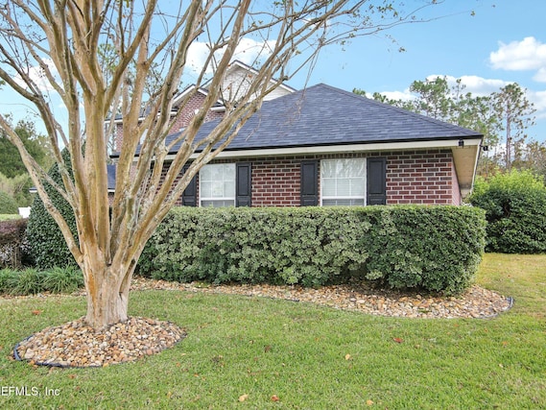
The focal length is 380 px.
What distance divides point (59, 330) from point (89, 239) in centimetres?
112

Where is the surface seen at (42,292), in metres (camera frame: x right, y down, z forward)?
(-4.15, 1.57, 6.70)

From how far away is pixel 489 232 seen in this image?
43.1 ft

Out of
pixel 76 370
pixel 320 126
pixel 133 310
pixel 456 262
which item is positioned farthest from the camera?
pixel 320 126

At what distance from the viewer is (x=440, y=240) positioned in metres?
6.06

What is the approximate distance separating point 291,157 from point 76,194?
5.94m

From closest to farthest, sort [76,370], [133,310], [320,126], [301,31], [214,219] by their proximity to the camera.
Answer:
[76,370] → [301,31] → [133,310] → [214,219] → [320,126]

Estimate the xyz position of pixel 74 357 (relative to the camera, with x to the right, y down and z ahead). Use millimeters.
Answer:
(-1899, 1457, 3560)

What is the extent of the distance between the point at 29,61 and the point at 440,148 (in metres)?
7.49

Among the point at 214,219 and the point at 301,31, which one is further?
the point at 214,219

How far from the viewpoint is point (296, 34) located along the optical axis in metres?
4.29

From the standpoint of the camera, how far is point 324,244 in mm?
6826

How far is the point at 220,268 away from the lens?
7.20 metres

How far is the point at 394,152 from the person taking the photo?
8553mm

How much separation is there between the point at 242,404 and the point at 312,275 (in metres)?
3.98

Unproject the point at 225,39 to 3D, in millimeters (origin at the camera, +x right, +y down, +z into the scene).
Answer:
(-614, -2105, 4815)

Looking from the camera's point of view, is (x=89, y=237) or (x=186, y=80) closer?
(x=89, y=237)

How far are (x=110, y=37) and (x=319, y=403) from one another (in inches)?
187

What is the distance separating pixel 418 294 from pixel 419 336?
2285 mm

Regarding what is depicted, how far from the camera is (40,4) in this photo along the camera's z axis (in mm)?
3247

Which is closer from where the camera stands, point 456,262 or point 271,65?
point 271,65

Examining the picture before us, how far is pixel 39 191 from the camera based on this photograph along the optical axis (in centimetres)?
426

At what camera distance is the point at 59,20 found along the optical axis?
3.65 m
